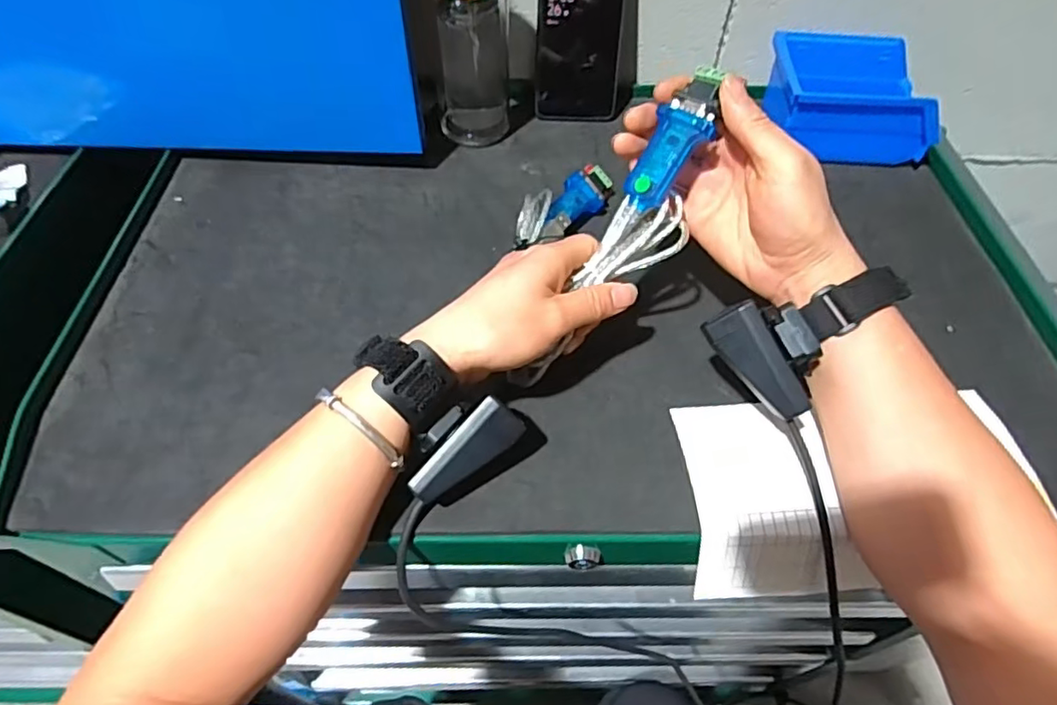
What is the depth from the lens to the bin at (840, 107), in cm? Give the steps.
Edge pixels: (762, 102), (938, 102)
True size across the view ≈ 16.3 cm
Apparent size = 938 − 762 = 176 px
Focal length ≈ 600 px
Depth = focal length × true size ÷ apparent size = 600 × 16.3 ÷ 176 = 55.6 cm
